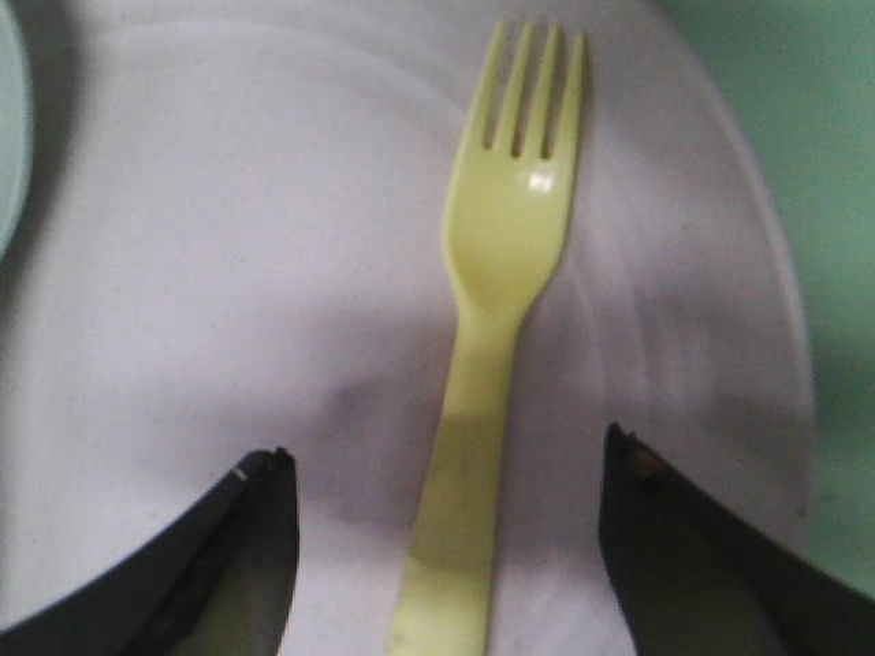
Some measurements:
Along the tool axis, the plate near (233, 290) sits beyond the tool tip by 0.039 m.
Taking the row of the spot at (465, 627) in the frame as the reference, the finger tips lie above it.
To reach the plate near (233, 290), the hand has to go left.
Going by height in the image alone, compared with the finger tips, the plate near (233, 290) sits higher.
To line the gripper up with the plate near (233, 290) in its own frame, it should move 0.046 m left and 0.025 m up.
